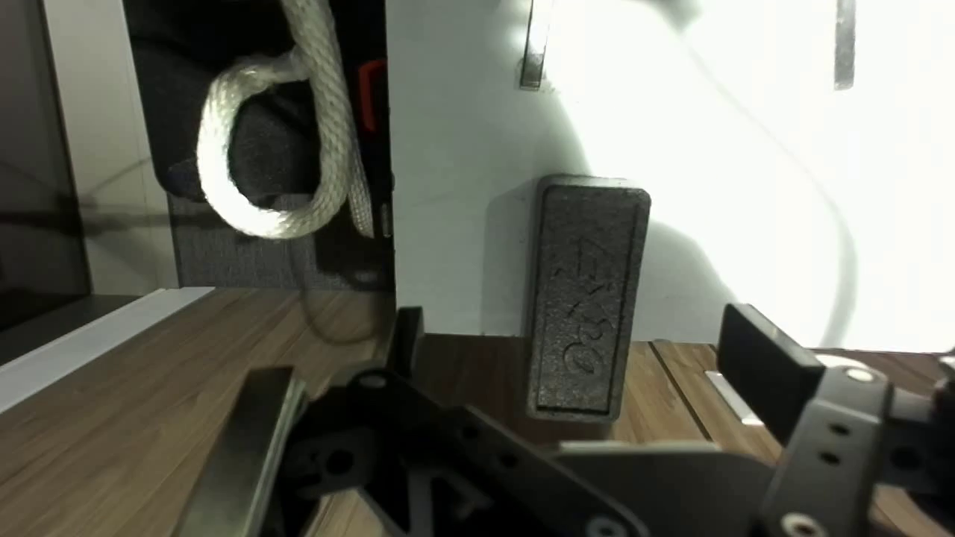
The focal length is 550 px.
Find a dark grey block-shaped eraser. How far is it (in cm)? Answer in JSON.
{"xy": [592, 207], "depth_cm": 25.4}
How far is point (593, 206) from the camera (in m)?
0.254
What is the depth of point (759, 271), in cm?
28.3
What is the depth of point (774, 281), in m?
0.284
